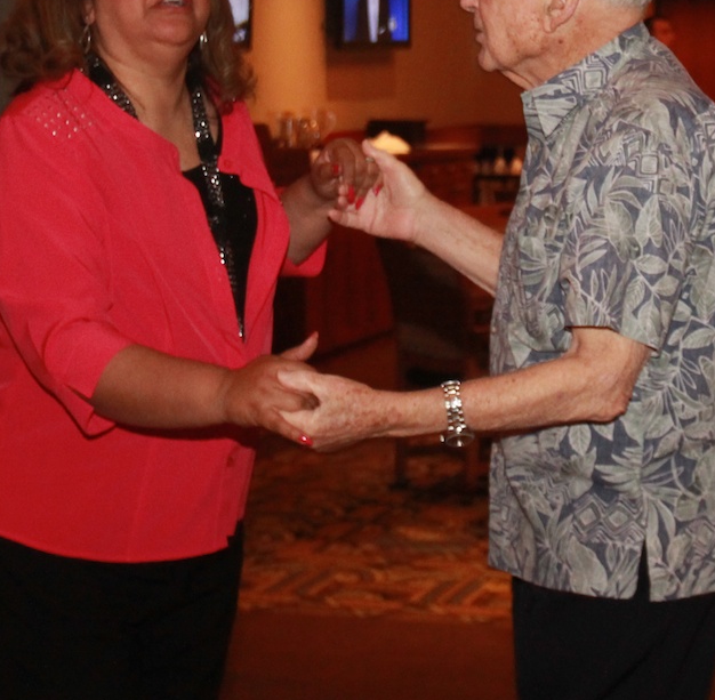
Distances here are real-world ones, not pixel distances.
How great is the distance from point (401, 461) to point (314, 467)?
545mm

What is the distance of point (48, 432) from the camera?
2369mm

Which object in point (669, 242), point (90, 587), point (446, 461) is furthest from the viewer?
point (446, 461)

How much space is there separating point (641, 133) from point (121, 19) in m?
0.87

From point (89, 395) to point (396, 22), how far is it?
10066 mm

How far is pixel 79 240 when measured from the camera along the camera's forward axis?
2.25m

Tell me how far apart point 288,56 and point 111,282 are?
817 centimetres

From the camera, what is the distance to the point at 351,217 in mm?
2841

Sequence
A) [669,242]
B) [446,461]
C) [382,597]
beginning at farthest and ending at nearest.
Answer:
[446,461], [382,597], [669,242]

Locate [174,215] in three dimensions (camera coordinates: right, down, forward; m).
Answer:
(-0.27, -0.20, 2.40)

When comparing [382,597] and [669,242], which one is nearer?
[669,242]

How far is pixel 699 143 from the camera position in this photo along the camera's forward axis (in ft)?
6.82

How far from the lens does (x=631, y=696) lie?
2247mm

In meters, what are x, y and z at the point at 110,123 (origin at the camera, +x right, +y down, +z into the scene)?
(-0.36, -0.33, 2.39)

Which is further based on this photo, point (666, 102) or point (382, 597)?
point (382, 597)

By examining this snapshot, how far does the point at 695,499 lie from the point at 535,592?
0.27 m

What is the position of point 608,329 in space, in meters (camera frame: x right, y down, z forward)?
(0.32, -0.03, 2.04)

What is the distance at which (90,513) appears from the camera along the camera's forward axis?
2383 millimetres

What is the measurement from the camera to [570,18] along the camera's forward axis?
220 centimetres

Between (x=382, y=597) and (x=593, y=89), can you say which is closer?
(x=593, y=89)

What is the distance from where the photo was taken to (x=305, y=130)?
371 inches

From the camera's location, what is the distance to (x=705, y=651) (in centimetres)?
230

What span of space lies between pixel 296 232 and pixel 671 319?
90cm
